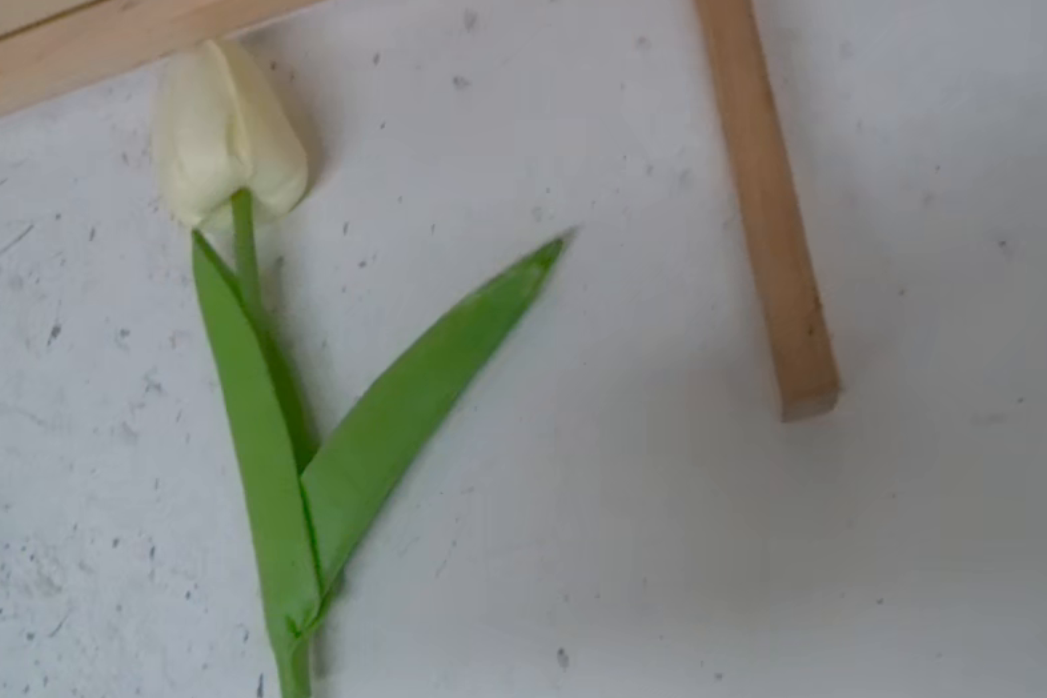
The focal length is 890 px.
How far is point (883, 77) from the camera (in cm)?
20.9
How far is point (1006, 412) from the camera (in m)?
0.195
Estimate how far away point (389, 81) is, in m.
0.239
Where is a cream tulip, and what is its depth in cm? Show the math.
Position in the image: (225, 144)
Opposite edges: (153, 139), (291, 124)
Size in pixels = √((291 - 153)² + (139 - 124)²) = 139 px
True size ≈ 3.5 cm
Distance = focal length × true size / size in pixels = 890 × 3.5 / 139 = 22.4 cm
